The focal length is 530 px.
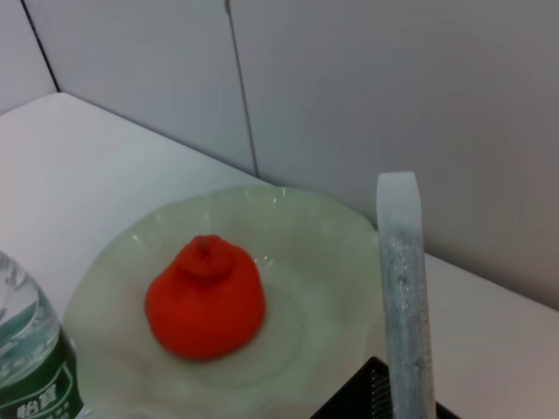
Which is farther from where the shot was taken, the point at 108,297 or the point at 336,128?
the point at 336,128

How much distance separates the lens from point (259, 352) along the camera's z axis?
14.57 inches

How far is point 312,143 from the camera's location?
46.8 centimetres

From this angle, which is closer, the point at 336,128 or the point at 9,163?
the point at 336,128

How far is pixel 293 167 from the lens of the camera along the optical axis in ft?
1.652

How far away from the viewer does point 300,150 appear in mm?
484

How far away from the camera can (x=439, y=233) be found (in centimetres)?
42.3

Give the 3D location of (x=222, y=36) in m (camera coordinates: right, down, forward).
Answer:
(-0.056, -0.155, 0.472)

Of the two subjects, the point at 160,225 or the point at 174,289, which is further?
the point at 160,225

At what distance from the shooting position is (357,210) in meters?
0.475

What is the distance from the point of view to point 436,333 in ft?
1.220

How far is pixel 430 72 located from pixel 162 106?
35.2cm

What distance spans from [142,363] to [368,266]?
0.545 feet

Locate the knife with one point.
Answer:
[403,289]

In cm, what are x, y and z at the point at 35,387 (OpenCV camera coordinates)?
(-13.5, 9.5, 28.8)

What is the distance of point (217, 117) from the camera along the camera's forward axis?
0.545m

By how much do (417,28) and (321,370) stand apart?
9.05 inches

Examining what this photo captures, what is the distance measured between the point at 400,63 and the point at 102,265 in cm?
25.2
